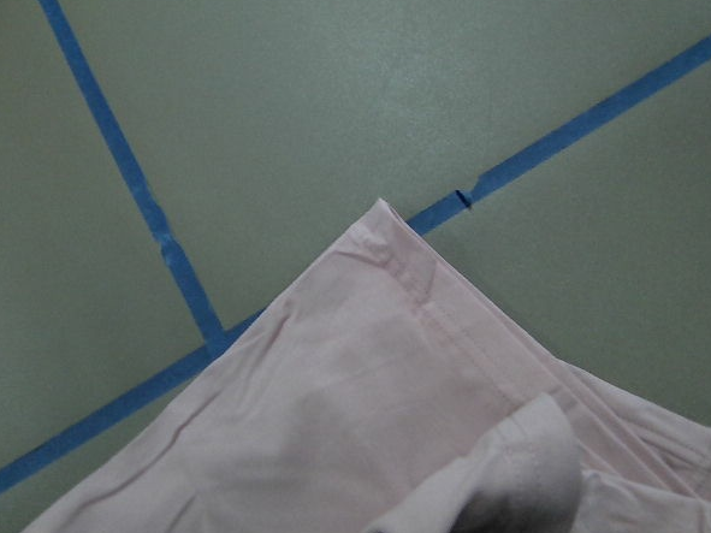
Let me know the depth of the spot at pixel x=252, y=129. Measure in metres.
I'd say 0.275 m.
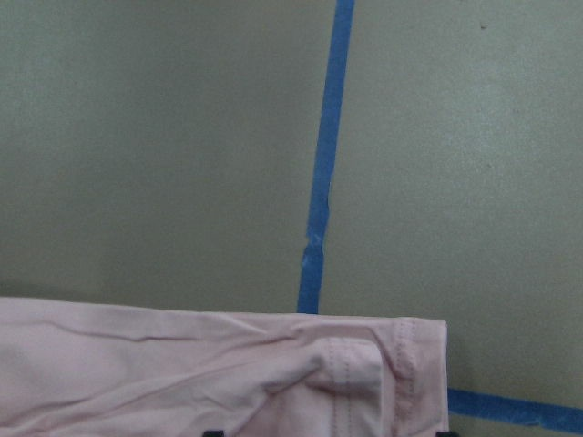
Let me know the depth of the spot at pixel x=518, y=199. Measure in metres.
I'd say 0.196 m.
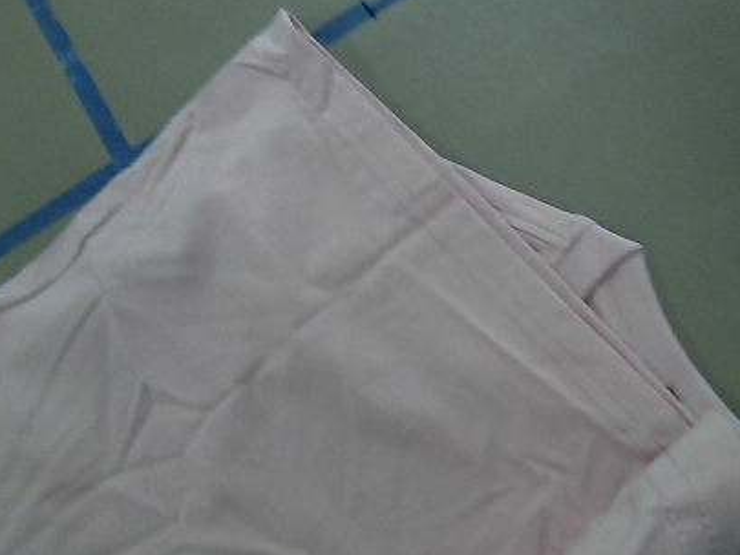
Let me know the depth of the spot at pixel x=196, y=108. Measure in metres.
I'd say 0.373 m.
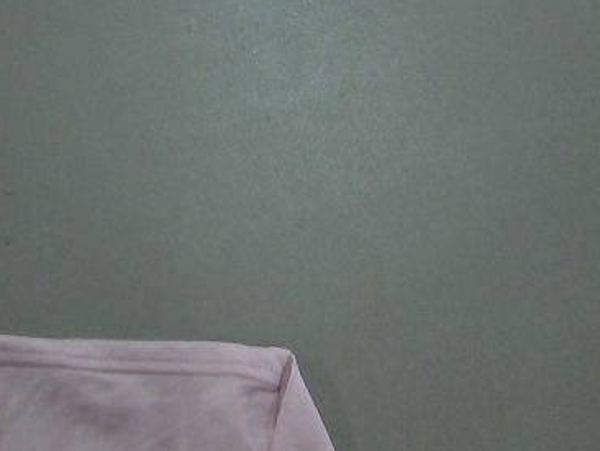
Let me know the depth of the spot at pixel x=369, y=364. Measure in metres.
I'd say 0.289 m.
